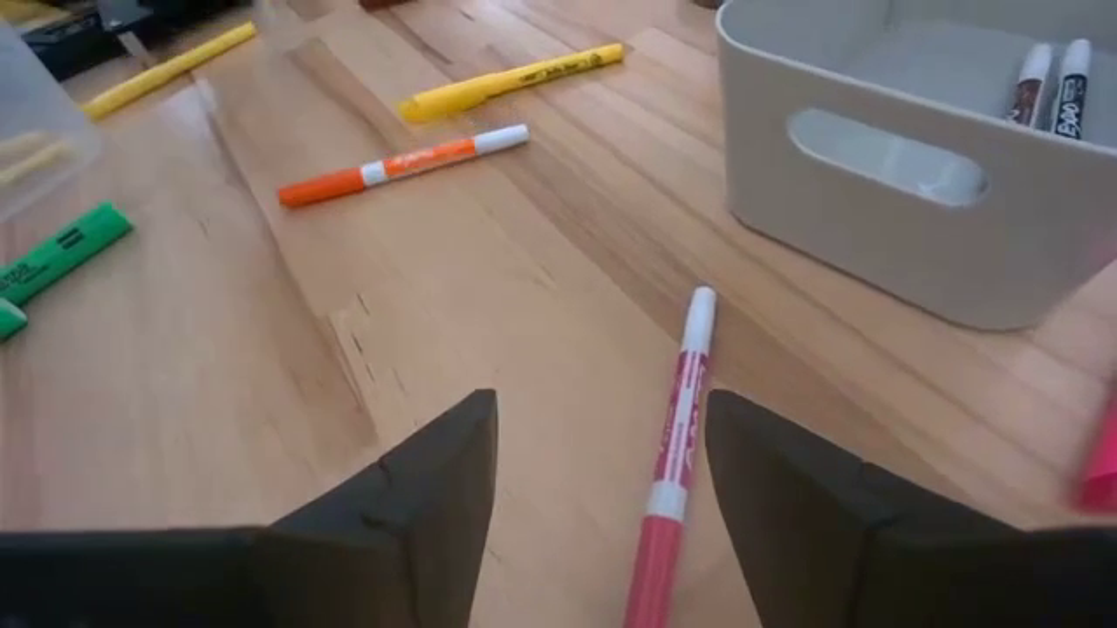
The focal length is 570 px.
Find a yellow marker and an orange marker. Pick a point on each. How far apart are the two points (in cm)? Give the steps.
Yellow marker: pixel (459, 96), depth ≈ 32.4 cm
Orange marker: pixel (339, 184), depth ≈ 29.6 cm
Gap across the image ≈ 8.1 cm
Depth gap = 32.4 − 29.6 = 2.8 cm
Straight-line distance = √(gap across the image² + depth gap²) = √(8.1² + 2.8²) = 8.6 cm
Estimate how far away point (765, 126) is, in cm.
19.3
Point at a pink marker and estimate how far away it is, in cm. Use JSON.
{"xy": [660, 531], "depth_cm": 16.5}
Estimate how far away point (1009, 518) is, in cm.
16.1
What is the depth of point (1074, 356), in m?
0.184
